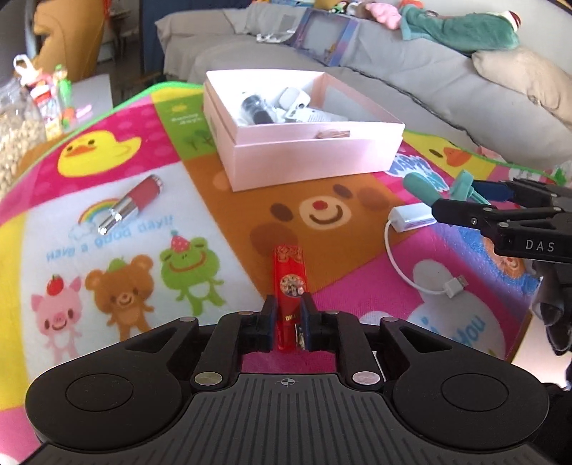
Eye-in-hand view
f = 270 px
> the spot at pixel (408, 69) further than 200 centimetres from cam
Nope
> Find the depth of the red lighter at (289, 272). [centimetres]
16
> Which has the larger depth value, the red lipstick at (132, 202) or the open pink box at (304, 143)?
open pink box
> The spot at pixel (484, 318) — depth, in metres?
0.19
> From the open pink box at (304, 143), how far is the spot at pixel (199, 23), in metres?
1.93
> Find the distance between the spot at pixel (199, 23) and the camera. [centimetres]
137
